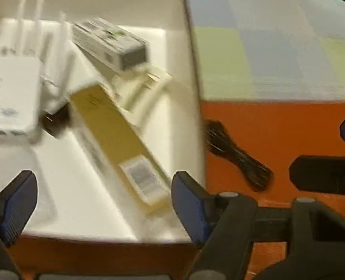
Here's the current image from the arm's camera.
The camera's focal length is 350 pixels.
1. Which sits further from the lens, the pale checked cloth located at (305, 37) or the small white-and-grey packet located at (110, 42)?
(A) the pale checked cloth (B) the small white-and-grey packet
A
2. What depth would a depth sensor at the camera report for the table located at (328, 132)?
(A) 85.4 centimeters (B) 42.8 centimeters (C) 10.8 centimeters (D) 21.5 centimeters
B
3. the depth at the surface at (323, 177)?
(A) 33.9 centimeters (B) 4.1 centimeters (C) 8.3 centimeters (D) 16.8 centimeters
D
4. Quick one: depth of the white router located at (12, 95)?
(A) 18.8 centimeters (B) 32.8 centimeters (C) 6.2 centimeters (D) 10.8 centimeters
B
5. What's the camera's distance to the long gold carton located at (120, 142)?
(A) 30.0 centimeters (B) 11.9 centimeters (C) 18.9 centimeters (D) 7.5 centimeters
A
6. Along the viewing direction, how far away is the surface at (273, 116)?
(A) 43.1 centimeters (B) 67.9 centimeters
A
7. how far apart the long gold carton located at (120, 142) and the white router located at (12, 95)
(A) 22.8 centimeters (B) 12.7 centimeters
B
